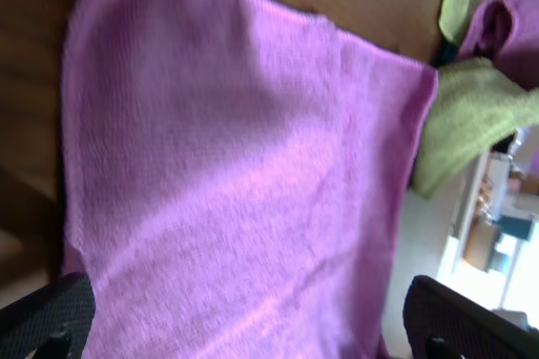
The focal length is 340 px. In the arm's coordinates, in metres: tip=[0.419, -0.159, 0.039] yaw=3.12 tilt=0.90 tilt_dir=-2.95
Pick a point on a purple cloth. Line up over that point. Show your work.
Purple cloth: pixel (244, 115)
Spot straight below the gripper: (139, 237)
Gap right in the picture ≈ 0.055 m
Gap up in the picture ≈ 0.039 m
Picture right, in the arm's axes = (cos(yaw), sin(yaw)) = (cos(3.12), sin(3.12)) = (-1.000, 0.022)
Picture up, in the arm's axes = (-sin(yaw), cos(yaw)) = (-0.022, -1.000)
Move = gap right * picture right + gap up * picture up = 0.055 * (-1.000, 0.022) + 0.039 * (-0.022, -1.000) = (-0.056, -0.038) m
Target = tip + move = (0.419, -0.159) + (-0.056, -0.038) = (0.363, -0.197) m
Length of the move = sqrt((-0.056)^2 + (-0.038)^2) = 0.068 m
Lined up already (within 0.02 m)? 0.068 >= 0.02, so no
